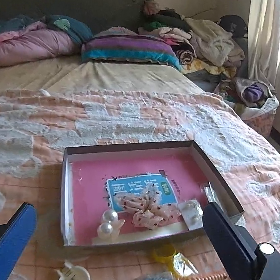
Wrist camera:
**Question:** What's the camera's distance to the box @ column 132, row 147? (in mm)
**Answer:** 451 mm

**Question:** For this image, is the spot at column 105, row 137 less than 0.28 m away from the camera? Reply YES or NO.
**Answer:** NO

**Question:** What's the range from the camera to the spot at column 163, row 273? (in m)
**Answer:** 0.232 m

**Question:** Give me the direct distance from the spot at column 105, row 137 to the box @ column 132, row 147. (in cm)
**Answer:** 9.2 cm

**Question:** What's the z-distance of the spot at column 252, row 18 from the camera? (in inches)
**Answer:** 56.2 in

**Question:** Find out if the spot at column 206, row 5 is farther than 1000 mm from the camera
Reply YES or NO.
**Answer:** YES

